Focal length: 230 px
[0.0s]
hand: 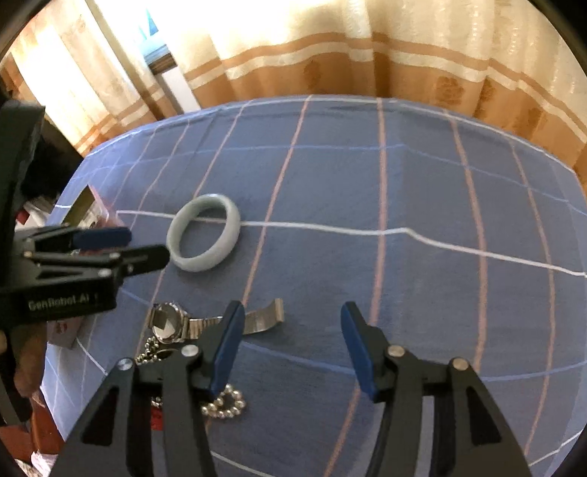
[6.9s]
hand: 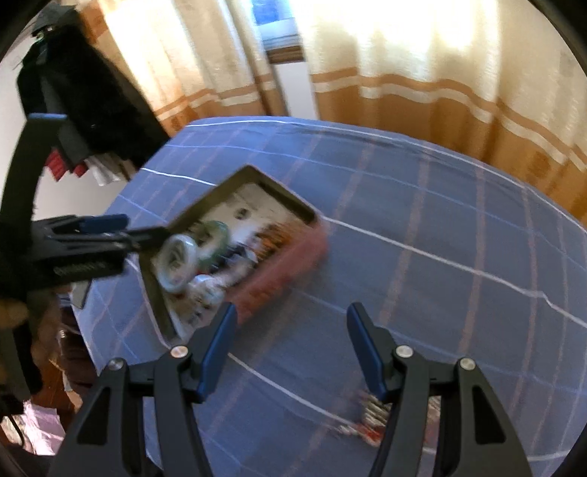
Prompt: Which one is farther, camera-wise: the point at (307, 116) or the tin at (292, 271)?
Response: The point at (307, 116) sits farther back.

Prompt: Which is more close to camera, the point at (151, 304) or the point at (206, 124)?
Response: The point at (151, 304), I think.

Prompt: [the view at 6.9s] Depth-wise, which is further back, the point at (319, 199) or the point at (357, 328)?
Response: The point at (319, 199) lies farther out.

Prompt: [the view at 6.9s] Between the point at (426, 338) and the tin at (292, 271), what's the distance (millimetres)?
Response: Roughly 147 millimetres in a straight line.

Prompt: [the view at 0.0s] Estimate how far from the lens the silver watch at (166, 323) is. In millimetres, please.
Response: The silver watch at (166, 323) sits about 143 millimetres away.

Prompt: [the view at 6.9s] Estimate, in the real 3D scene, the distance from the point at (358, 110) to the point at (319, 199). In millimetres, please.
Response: I'd say 577 millimetres.

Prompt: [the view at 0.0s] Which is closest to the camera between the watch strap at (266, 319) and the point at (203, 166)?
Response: The watch strap at (266, 319) is nearer the lens.

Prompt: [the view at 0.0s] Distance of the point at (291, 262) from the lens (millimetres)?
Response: Looks like 160 millimetres.

